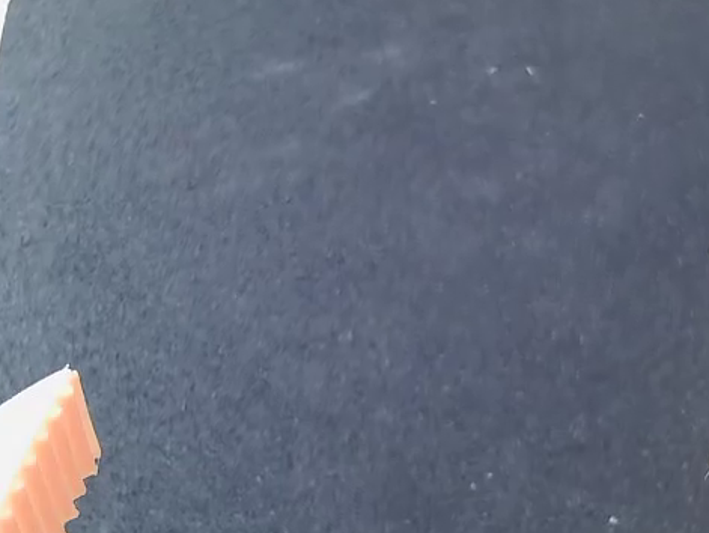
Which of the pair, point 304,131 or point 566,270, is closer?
point 566,270

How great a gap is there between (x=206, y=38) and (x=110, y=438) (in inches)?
8.76

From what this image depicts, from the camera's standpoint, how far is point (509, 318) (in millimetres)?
358

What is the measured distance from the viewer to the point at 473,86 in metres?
0.41

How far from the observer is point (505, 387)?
1.135ft

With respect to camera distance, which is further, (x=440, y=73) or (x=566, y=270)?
(x=440, y=73)

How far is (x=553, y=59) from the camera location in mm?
412

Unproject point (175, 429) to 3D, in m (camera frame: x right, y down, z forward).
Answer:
(-0.079, 0.071, 0.351)

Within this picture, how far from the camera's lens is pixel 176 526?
0.33m

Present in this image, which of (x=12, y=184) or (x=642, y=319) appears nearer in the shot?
(x=642, y=319)

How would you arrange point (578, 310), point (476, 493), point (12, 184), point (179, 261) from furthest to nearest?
point (12, 184), point (179, 261), point (578, 310), point (476, 493)

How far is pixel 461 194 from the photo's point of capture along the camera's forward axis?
38.5 centimetres

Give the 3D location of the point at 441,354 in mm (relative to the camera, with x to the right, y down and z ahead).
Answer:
(37, 38, 355)

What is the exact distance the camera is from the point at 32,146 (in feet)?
1.38

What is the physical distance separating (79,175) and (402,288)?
0.592ft

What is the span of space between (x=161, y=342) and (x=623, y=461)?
0.21 m

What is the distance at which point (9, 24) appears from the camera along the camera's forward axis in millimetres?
465

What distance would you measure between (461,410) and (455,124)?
0.14 metres

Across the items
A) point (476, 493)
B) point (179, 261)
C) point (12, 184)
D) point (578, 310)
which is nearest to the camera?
point (476, 493)

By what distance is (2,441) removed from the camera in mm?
108

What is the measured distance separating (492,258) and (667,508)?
5.41 inches

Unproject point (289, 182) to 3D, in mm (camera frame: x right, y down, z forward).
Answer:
(-31, -40, 396)

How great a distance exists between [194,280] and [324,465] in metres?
0.11
